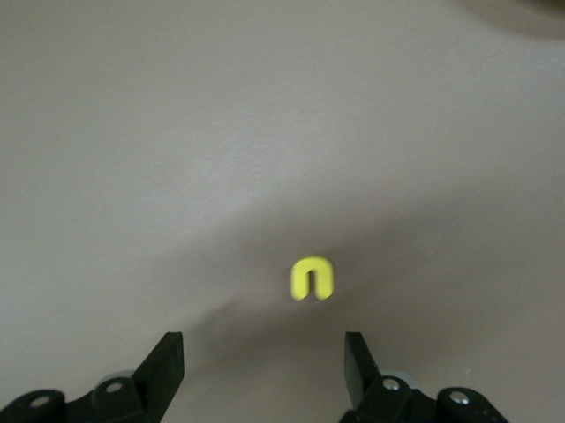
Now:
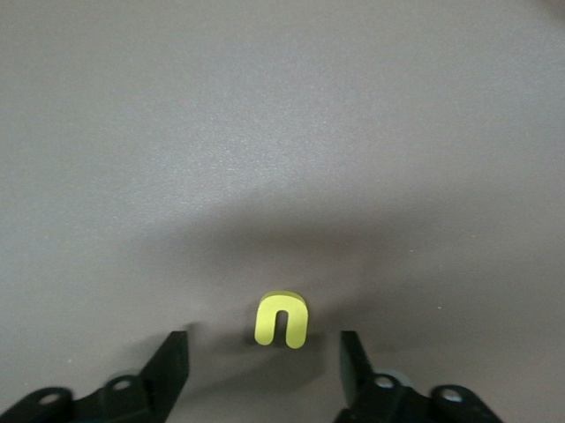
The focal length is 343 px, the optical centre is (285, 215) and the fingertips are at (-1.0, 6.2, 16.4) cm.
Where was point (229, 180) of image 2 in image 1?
[254, 181]
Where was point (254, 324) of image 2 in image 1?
[289, 285]
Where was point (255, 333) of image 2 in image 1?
[291, 291]
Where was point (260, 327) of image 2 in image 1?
[295, 285]
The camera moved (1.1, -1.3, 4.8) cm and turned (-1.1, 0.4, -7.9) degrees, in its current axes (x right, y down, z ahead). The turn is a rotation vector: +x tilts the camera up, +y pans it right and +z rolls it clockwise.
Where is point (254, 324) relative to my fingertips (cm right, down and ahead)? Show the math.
Same point in image 1: (289, 285)
Lens distortion: small
Corrected for the turn = (289, 285) rotated by (1.1, -0.4, 7.9) degrees = (277, 278)
Disparity in y = 278 - 324 = -46 px
Pixels from centre = 278 - 215 = 63 px
Depth = (focal length * move down - pixels from centre * move ahead) / disparity = (343 * (-1.3) - 63 * 4.8) / (-46) = (-445.9 - 302.4) / (-46) = -748.3 / (-46) = 16.3 cm
Right of the camera = (x - centre x) * depth / focal length = (254 - 285) * 16.3 / 343 = -1.5 cm
Down from the camera = (y - centre y) * depth / focal length = (324 - 215) * 16.3 / 343 = 5.2 cm
Offset = (right, down, depth) - fingertips = (-1.5, 5.2, 16.3) - (-1.0, 6.2, 16.4) = (-0.5, -1.0, -0.1) cm
Between the fingers? maybe
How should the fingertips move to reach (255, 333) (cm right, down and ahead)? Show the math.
Same point in image 1: (291, 291)
Lens distortion: small
Corrected for the turn = (291, 291) rotated by (1.1, -0.4, 7.9) degrees = (279, 284)
Disparity in y = 284 - 333 = -49 px
Pixels from centre = 284 - 215 = 69 px
Depth = (focal length * move down - pixels from centre * move ahead) / disparity = (343 * (-1.3) - 69 * 4.8) / (-49) = (-445.9 - 331.2) / (-49) = -777.1 / (-49) = 15.9 cm
Right of the camera = (x - centre x) * depth / focal length = (255 - 285) * 15.9 / 343 = -1.4 cm
Down from the camera = (y - centre y) * depth / focal length = (333 - 215) * 15.9 / 343 = 5.5 cm
Offset = (right, down, depth) - fingertips = (-1.4, 5.5, 15.9) - (-1.0, 6.2, 16.4) = (-0.4, -0.7, -0.5) cm
Between the fingers? yes
